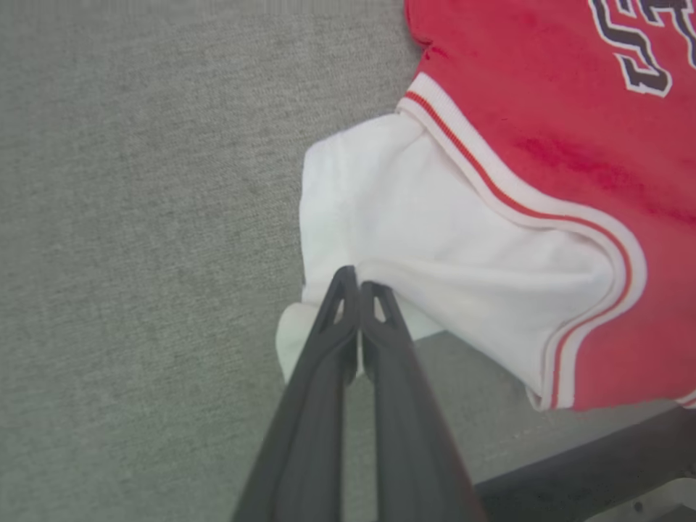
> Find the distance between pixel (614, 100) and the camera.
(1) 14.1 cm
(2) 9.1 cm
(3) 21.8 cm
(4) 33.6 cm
1
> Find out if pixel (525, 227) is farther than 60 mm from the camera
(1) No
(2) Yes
2
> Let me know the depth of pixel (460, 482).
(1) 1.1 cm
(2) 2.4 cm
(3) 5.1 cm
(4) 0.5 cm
3
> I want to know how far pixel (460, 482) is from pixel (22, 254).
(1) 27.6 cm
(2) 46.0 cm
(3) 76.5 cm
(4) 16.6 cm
4
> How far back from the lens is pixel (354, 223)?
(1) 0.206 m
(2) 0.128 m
2
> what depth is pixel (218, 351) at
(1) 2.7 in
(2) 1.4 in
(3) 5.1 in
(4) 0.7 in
3
